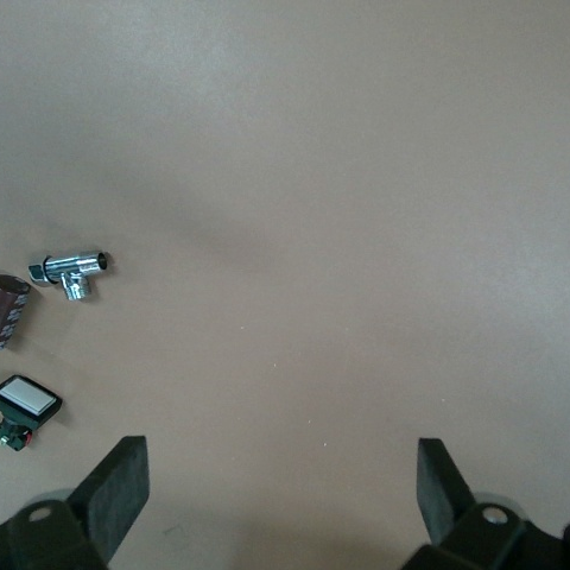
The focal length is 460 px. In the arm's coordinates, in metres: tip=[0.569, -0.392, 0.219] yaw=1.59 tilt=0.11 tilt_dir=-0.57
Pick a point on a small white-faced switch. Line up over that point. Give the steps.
Small white-faced switch: pixel (21, 404)
Going straight down, the gripper lands at: (314, 317)
Gap right in the image ≈ -0.250 m
Gap up in the image ≈ -0.069 m
Image right, in the arm's axes = (cos(yaw), sin(yaw)) = (cos(1.59), sin(1.59)) = (-0.019, 1.000)
Image up, in the arm's axes = (-sin(yaw), cos(yaw)) = (-1.000, -0.019)
Move = gap right · image right + gap up · image up = -0.250 · (-0.019, 1.000) + (-0.069) · (-1.000, -0.019) = (0.074, -0.249) m
New position = tip + move = (0.569, -0.392) + (0.074, -0.249) = (0.643, -0.641) m
Length of the move = √(0.074² + (-0.249)²) = 0.260 m
Lined up already (within 0.02 m)? 0.260 ≥ 0.02, so no
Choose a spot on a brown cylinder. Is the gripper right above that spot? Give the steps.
Brown cylinder: pixel (1, 314)
Going straight down, the gripper lands at: (314, 317)
Gap right in the image ≈ -0.258 m
Gap up in the image ≈ 0.010 m
Image right, in the arm's axes = (cos(yaw), sin(yaw)) = (cos(1.59), sin(1.59)) = (-0.019, 1.000)
Image up, in the arm's axes = (-sin(yaw), cos(yaw)) = (-1.000, -0.019)
Move = gap right · image right + gap up · image up = -0.258 · (-0.019, 1.000) + 0.010 · (-1.000, -0.019) = (-0.005, -0.258) m
New position = tip + move = (0.569, -0.392) + (-0.005, -0.258) = (0.564, -0.650) m
Length of the move = √((-0.005)² + (-0.258)²) = 0.258 m
Lined up (within 0.02 m)? 0.258 ≥ 0.02, so no
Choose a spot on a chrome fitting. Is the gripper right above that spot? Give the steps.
Chrome fitting: pixel (70, 273)
Going straight down, the gripper lands at: (314, 317)
Gap right in the image ≈ -0.196 m
Gap up in the image ≈ 0.042 m
Image right, in the arm's axes = (cos(yaw), sin(yaw)) = (cos(1.59), sin(1.59)) = (-0.019, 1.000)
Image up, in the arm's axes = (-sin(yaw), cos(yaw)) = (-1.000, -0.019)
Move = gap right · image right + gap up · image up = -0.196 · (-0.019, 1.000) + 0.042 · (-1.000, -0.019) = (-0.038, -0.197) m
New position = tip + move = (0.569, -0.392) + (-0.038, -0.197) = (0.531, -0.589) m
Length of the move = √((-0.038)² + (-0.197)²) = 0.201 m
Lined up (within 0.02 m)? 0.201 ≥ 0.02, so no
